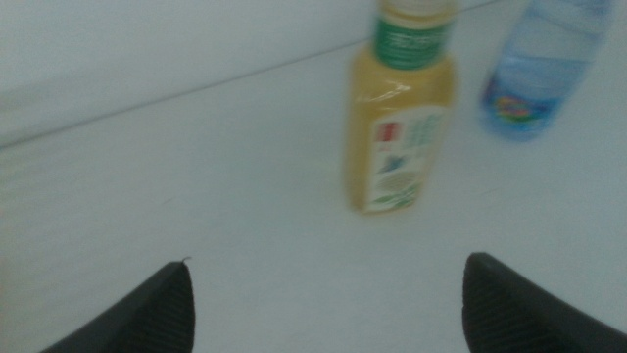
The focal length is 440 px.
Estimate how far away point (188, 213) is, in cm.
36.8
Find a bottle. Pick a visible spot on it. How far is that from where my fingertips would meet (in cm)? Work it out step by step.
Where the fingertips would meet: at (328, 292), depth ~ 11.9 cm
Bottle: at (404, 67), depth ~ 23.4 cm
Ahead = object depth - fingertip depth = 23.4 - 11.9 = 11.5 cm
Right of the fingertips ~ 4.4 cm
Down from the fingertips ~ -8.9 cm
Total distance = sqrt(ahead**2 + right**2 + down**2) = sqrt(11.5**2 + 4.4**2 + (-8.9)**2) = 15.2 cm
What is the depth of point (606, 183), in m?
0.361
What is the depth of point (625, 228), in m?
0.339
